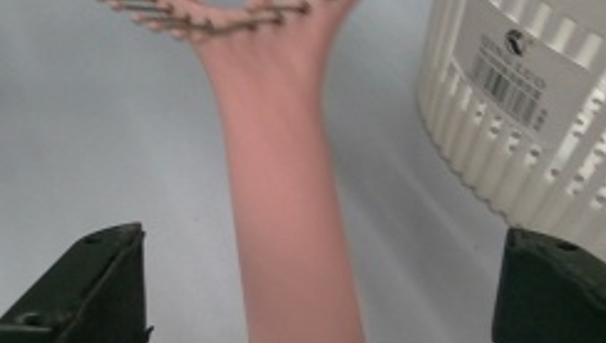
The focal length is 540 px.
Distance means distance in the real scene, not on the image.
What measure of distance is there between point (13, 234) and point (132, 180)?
50 mm

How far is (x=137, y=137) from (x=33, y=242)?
2.46 inches

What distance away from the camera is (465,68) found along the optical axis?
0.188 meters

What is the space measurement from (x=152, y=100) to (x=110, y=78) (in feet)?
0.091

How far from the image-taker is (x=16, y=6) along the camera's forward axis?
0.965 ft

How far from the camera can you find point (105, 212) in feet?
0.674

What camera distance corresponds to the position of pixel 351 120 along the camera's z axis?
0.242 meters

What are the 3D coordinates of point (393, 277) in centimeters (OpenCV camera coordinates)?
(3.2, 3.7, 19.1)

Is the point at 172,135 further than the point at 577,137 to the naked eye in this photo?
Yes

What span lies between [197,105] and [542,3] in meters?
0.147

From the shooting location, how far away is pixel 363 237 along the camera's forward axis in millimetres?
201

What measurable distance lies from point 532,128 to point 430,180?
0.182 feet

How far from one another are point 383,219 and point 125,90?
134mm

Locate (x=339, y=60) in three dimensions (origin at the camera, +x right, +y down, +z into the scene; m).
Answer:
(0.017, -0.053, 0.270)

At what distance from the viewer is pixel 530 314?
8.8 centimetres

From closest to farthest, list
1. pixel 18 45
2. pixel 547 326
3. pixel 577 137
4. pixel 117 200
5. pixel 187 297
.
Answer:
pixel 547 326, pixel 577 137, pixel 187 297, pixel 117 200, pixel 18 45

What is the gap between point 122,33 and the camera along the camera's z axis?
28.0cm

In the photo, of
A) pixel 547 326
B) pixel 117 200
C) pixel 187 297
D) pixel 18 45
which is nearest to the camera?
pixel 547 326

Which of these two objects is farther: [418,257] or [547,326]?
[418,257]

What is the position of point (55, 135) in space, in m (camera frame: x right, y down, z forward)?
(-0.108, -0.016, 0.231)

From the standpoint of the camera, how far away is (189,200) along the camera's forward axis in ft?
0.691

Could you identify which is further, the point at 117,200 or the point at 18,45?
the point at 18,45

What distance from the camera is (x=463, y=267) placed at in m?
0.195
